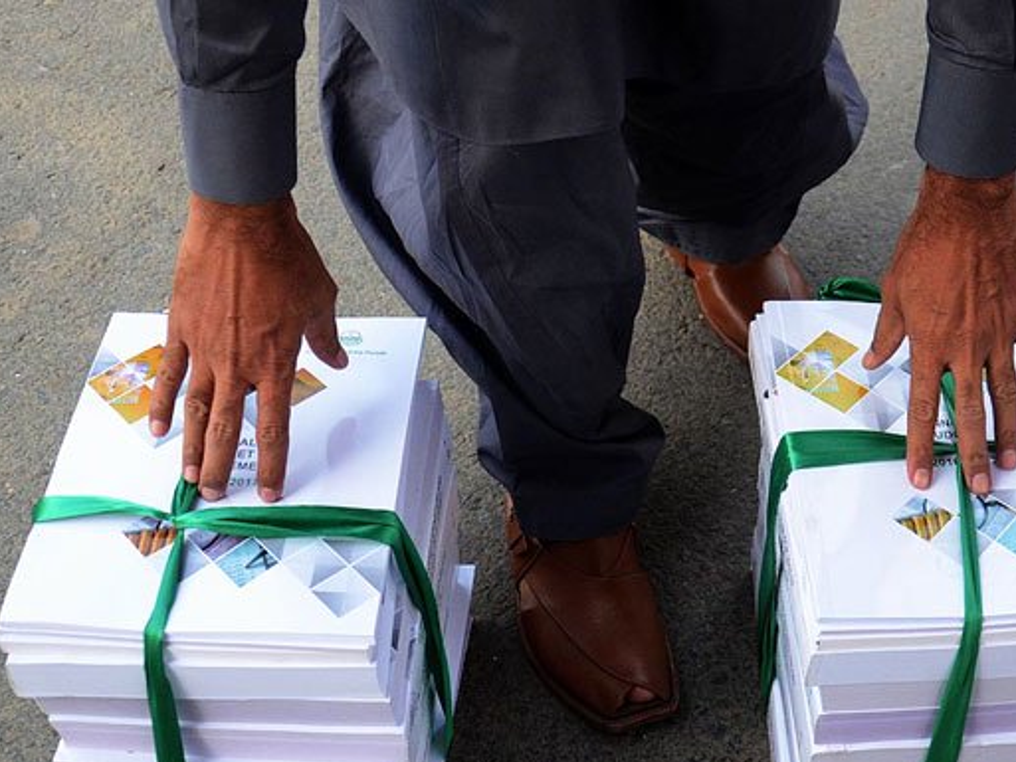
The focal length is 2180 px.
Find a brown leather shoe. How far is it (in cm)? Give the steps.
Location: (595, 628)
Edges: (511, 507), (648, 723)
Size in pixels = sqrt((648 - 511)^2 + (723 - 507)^2) = 256 px
Physical size ≈ 18.5 cm
Distance = focal length * physical size / size in pixels = 2180 * 18.5 / 256 = 157.5 cm
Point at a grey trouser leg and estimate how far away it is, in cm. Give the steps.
Location: (509, 287)
Edges: (331, 10), (632, 517)
Size in pixels = sqrt((632 - 331)^2 + (517 - 10)^2) = 590 px
Physical size ≈ 39.3 cm
Distance = focal length * physical size / size in pixels = 2180 * 39.3 / 590 = 145.2 cm
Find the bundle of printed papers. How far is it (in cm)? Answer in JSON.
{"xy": [254, 640], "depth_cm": 128.4}
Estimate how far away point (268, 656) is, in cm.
129.2
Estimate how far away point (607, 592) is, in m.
1.584
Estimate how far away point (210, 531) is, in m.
1.337
